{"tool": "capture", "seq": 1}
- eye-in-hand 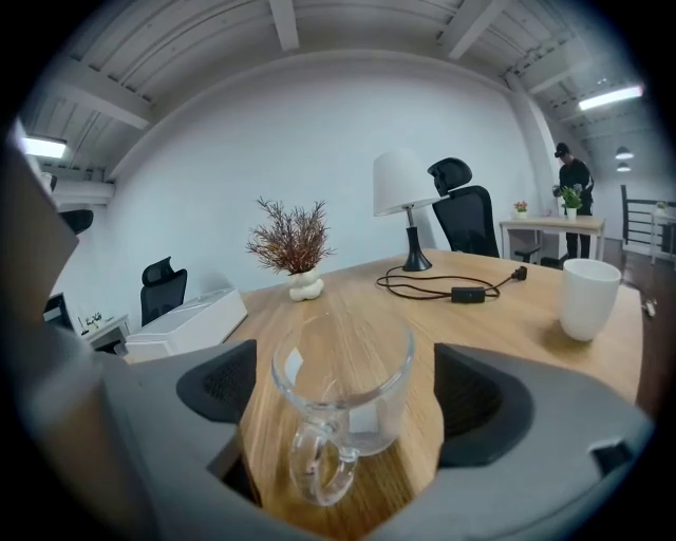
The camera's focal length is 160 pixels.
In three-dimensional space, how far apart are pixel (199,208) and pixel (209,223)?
Roughly 18.2 cm.
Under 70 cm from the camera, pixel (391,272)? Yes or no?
yes
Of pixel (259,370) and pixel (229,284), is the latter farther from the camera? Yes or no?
yes
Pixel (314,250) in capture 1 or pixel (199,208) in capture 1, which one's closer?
Pixel (314,250) in capture 1 is closest.
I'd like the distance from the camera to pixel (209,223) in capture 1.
It's about 108.2 cm away.
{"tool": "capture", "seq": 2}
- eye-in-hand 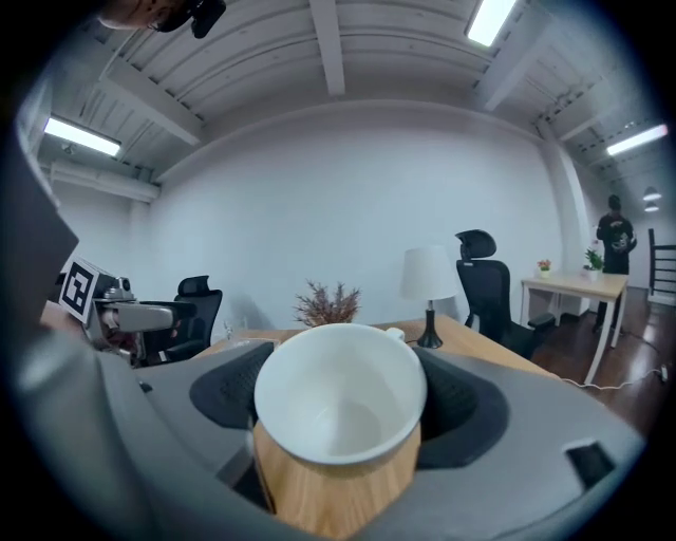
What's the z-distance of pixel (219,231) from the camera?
137.9 cm or so.
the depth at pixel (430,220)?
Its depth is about 115.6 cm.
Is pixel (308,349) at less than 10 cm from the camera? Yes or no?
yes
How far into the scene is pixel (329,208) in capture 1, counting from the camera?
110.4 cm.
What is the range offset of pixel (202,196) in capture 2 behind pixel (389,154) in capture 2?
By about 23.3 cm.
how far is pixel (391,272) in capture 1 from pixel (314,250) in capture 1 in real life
roughly 26.0 cm
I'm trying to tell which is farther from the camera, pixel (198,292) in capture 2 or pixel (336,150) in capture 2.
I think pixel (336,150) in capture 2.
